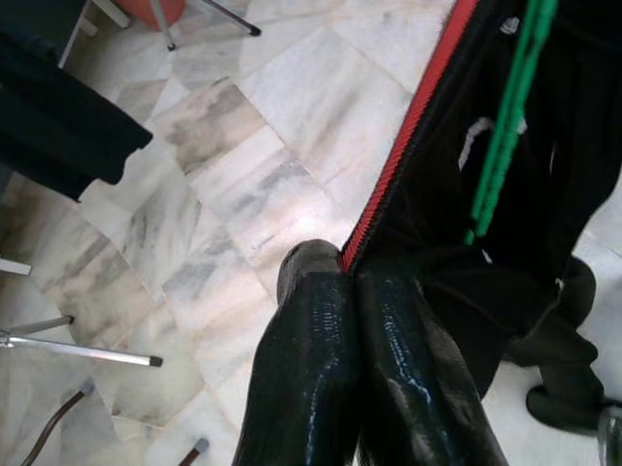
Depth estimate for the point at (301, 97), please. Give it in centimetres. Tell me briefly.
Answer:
The distance between the lens and the point at (301, 97) is 110.2 centimetres.
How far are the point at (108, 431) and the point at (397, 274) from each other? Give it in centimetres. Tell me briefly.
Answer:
distance from the point at (108, 431) to the point at (397, 274) is roughly 127.0 centimetres
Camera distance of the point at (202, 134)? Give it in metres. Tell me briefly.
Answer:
In this image, the depth of the point at (202, 134) is roughly 1.239 metres.
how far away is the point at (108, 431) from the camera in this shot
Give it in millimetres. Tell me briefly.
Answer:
The z-distance from the camera to the point at (108, 431) is 1065 millimetres.
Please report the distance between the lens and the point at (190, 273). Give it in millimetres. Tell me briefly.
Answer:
The depth of the point at (190, 273) is 1100 millimetres.
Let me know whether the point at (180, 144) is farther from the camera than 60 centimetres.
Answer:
yes
